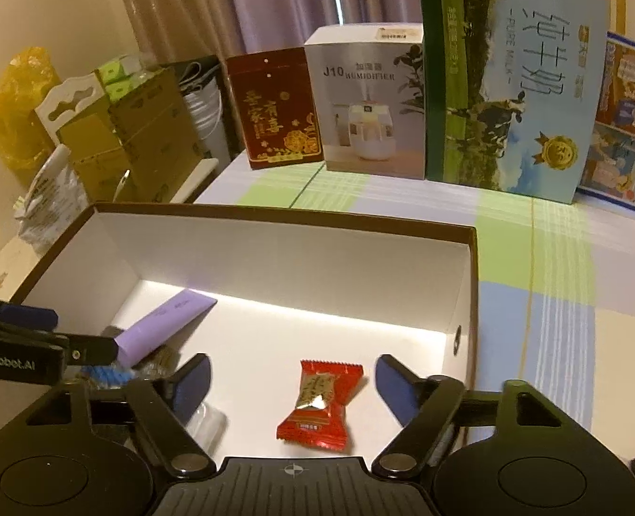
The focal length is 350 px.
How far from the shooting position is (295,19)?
115.2cm

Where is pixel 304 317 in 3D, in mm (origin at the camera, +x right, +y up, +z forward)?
(-11, -53, 310)

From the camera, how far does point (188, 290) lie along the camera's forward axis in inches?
13.75

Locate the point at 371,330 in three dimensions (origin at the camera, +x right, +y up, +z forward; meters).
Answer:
(0.046, -0.060, 0.290)

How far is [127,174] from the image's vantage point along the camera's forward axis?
0.92 metres

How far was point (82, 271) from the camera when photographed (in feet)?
0.96

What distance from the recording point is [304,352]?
286mm

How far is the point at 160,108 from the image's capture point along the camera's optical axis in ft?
3.33

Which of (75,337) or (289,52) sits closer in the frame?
(75,337)

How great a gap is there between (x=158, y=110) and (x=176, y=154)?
0.588ft

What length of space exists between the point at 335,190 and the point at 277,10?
1126 mm

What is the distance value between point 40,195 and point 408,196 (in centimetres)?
94.5

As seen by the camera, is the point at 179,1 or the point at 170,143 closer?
the point at 170,143

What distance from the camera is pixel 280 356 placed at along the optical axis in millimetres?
286

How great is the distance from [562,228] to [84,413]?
1.459ft

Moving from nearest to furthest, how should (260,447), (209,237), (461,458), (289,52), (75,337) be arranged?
(461,458)
(75,337)
(260,447)
(209,237)
(289,52)

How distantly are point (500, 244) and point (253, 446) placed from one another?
0.30 metres

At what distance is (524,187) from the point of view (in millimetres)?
377

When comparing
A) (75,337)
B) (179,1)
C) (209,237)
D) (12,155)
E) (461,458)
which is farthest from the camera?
(179,1)

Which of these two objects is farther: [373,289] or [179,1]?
[179,1]

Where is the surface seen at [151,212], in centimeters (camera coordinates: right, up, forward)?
(-14.0, 4.0, 27.8)

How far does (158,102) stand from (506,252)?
1.10 meters

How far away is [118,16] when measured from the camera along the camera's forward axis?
123.8cm
